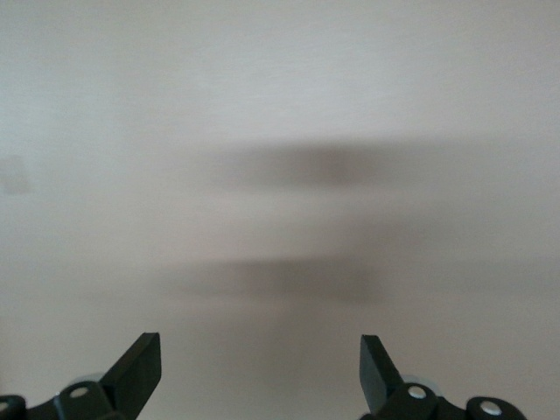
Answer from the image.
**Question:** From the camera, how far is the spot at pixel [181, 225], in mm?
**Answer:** 257

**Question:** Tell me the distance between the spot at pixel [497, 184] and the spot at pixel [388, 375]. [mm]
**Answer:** 166

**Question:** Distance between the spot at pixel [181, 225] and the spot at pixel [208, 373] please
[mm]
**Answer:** 133

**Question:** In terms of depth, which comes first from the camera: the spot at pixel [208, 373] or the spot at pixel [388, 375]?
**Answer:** spot at pixel [388, 375]

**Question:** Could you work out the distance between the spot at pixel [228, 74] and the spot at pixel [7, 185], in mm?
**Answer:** 201

